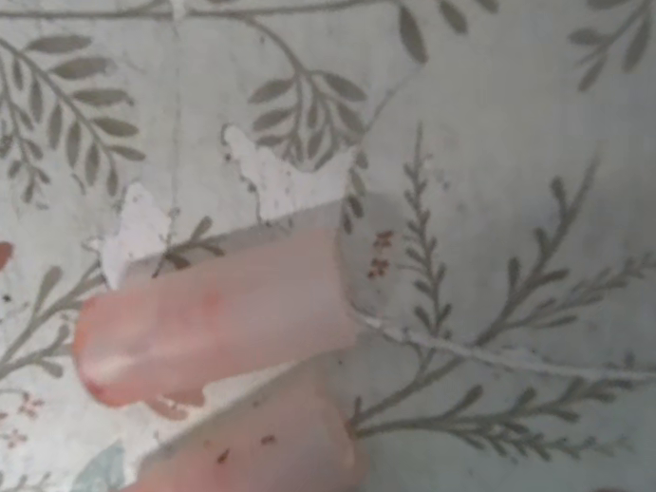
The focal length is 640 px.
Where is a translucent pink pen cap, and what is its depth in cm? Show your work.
Location: (254, 309)
Edge pixels: (195, 264), (227, 377)
Span in pixels = √((227 − 195)² + (377 − 264)²) = 117 px
Physical span ≈ 1.5 cm
Distance from the camera = focal length × physical span / span in pixels = 640 × 1.5 / 117 = 8.2 cm
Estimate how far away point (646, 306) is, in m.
0.087
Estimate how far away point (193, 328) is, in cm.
8.6
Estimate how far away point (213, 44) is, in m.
0.091
